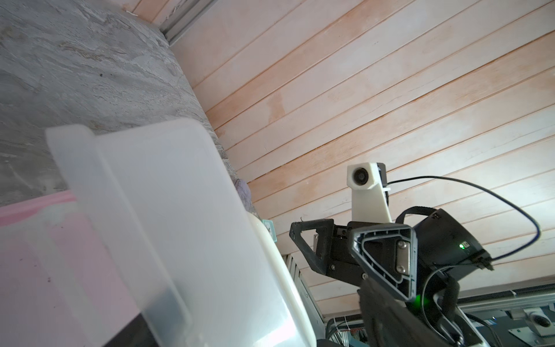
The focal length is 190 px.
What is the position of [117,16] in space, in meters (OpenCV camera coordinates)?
(-0.298, -0.295, 0.376)

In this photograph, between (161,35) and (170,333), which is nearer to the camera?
(170,333)

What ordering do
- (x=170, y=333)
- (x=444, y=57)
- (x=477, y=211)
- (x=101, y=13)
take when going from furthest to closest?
(x=477, y=211)
(x=444, y=57)
(x=101, y=13)
(x=170, y=333)

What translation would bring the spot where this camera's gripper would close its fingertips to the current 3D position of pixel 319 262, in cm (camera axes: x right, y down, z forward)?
(5.9, 4.5, 14.4)

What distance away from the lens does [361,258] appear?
0.16 meters

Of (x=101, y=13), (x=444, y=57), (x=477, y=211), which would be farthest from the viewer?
(x=477, y=211)

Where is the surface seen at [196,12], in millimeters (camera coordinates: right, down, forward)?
(-193, -399, 498)

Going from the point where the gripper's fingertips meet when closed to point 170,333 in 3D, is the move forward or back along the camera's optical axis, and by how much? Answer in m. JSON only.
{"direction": "back", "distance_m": 0.025}

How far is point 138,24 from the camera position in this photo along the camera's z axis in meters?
0.42

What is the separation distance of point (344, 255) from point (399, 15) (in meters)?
0.51

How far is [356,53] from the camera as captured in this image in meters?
0.48

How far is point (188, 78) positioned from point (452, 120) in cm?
71.4

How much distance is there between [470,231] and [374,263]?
0.60 meters

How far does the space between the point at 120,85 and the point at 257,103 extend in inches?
12.67

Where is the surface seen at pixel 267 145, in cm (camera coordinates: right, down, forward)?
(-1.3, -9.4, 59.3)

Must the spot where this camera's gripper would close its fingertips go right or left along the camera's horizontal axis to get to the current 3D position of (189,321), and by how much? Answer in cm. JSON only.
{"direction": "left", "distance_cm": 3.1}

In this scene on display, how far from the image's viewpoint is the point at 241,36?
0.51 meters

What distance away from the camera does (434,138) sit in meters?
0.50

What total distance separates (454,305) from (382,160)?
0.36m

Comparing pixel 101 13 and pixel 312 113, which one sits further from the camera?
pixel 312 113

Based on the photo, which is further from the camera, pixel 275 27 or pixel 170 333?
pixel 275 27

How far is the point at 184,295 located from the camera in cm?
7.6

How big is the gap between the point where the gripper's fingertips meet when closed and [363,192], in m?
0.20

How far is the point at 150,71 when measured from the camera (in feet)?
1.32

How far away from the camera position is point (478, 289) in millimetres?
575

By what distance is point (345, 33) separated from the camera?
0.47 meters

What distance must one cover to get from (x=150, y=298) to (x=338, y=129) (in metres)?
0.55
